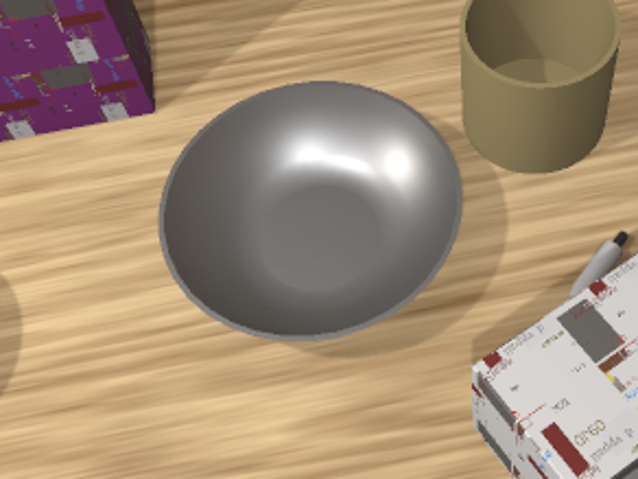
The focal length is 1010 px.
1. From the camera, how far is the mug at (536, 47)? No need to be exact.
Close to 0.58m.
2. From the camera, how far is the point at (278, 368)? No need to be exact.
The point at (278, 368) sits about 0.51m away.
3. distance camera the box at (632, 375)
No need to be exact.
Its depth is about 0.41m.
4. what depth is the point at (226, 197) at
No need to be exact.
0.55m, roughly.
